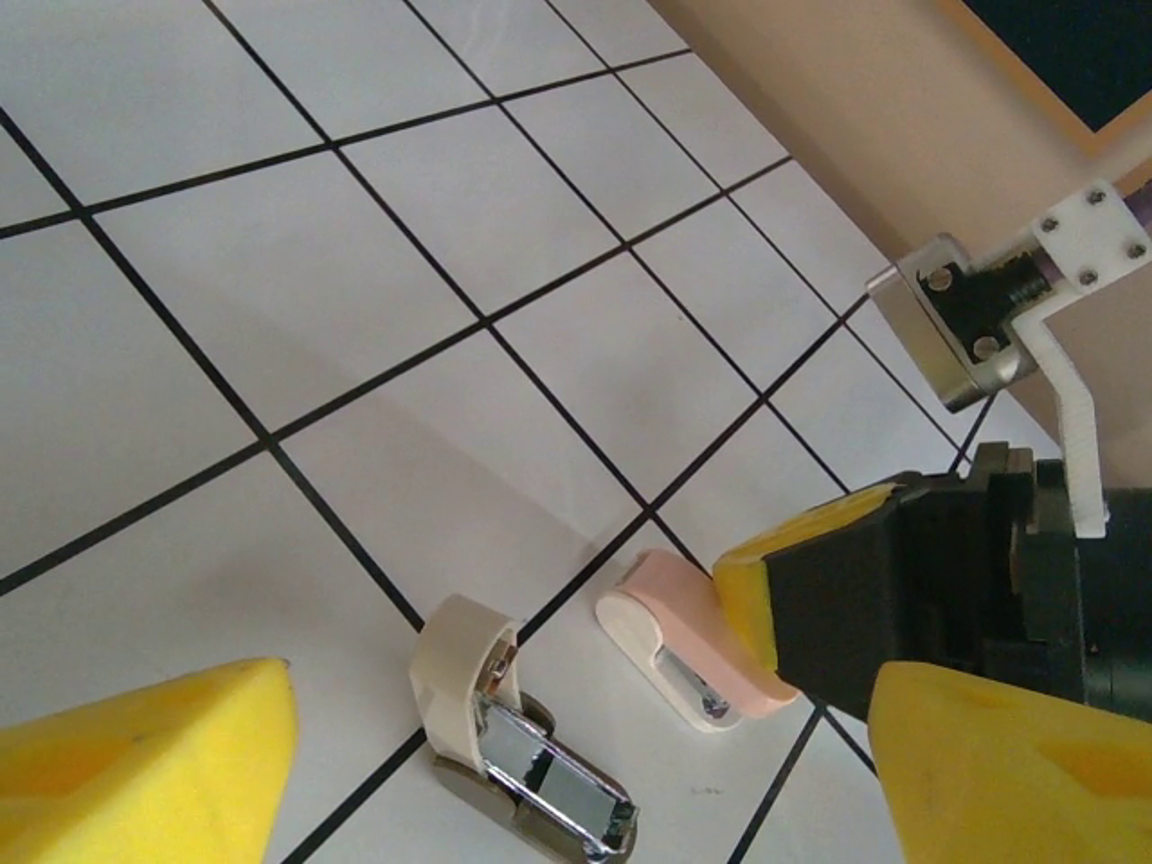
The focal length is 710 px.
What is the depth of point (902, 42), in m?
0.459
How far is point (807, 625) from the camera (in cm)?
19.0
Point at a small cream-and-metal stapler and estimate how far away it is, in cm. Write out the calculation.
Position in the image: (501, 760)
Endpoints: (449, 788), (552, 718)
Apparent span = √((552 − 449)² + (788 − 718)²) = 125 px
Physical span ≈ 3.3 cm
Distance from the camera = focal length × physical span ÷ apparent span = 710 × 3.3 ÷ 125 = 18.7 cm
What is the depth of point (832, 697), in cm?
18.8
